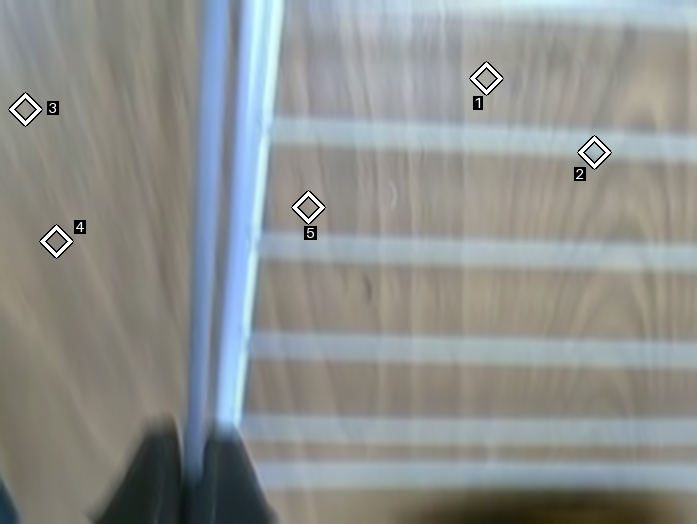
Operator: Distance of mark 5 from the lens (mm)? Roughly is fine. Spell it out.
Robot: Two hundred thirty-eight millimetres
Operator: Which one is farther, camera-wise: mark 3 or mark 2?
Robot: Mark 2
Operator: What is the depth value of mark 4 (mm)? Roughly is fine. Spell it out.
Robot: Two hundred thirty-one millimetres
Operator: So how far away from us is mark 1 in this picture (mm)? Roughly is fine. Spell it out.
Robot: Two hundred twenty-four millimetres
